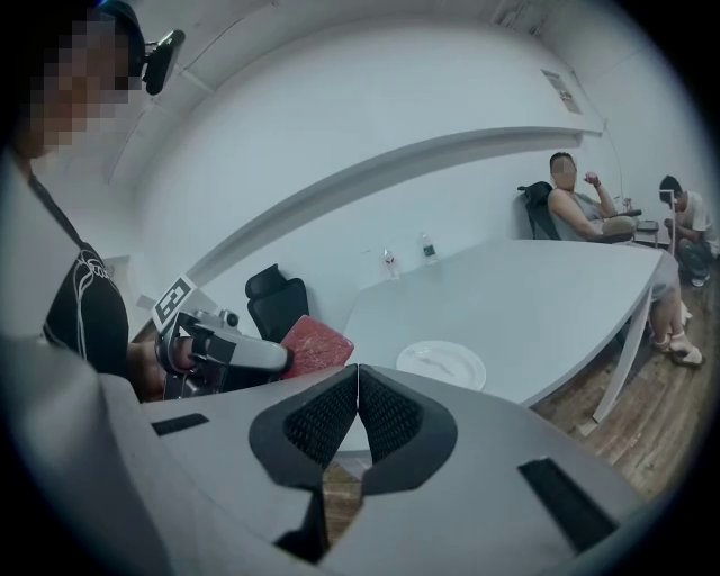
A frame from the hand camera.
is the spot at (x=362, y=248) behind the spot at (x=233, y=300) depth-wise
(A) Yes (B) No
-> B
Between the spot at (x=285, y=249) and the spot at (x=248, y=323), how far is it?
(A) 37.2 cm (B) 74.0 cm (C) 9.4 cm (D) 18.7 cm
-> B
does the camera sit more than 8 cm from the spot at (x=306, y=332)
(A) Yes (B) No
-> A
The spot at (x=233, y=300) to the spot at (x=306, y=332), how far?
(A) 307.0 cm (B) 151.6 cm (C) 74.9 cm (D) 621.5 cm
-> B
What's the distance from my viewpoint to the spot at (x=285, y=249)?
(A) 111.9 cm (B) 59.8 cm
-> A
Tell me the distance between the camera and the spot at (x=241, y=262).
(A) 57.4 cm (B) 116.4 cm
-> B
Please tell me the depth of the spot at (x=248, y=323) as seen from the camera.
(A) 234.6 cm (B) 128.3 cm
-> B
